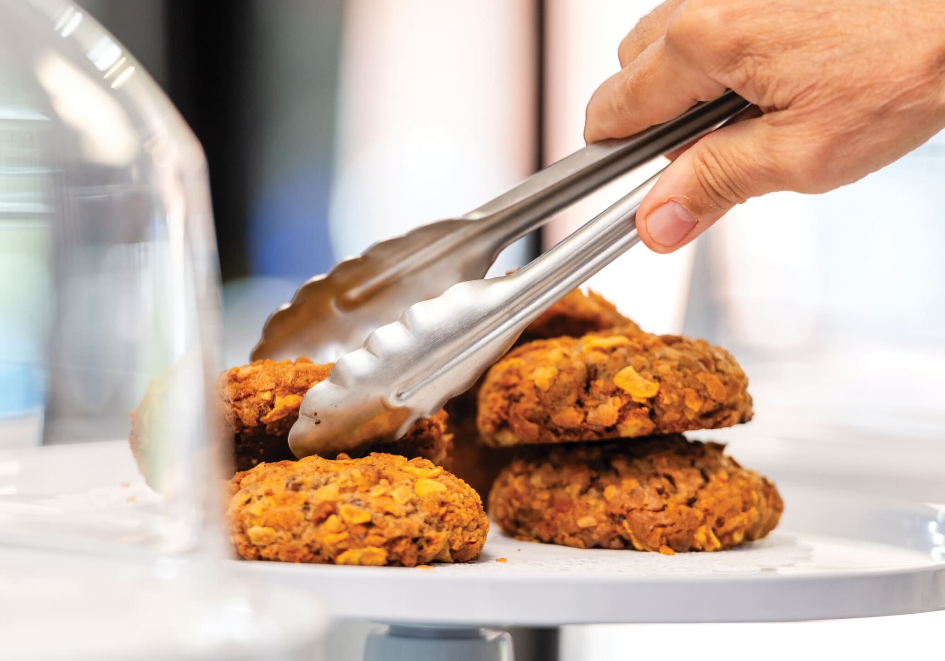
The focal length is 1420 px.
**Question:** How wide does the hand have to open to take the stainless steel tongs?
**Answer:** 4.8 centimeters

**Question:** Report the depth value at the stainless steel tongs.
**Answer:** 42.1 centimeters

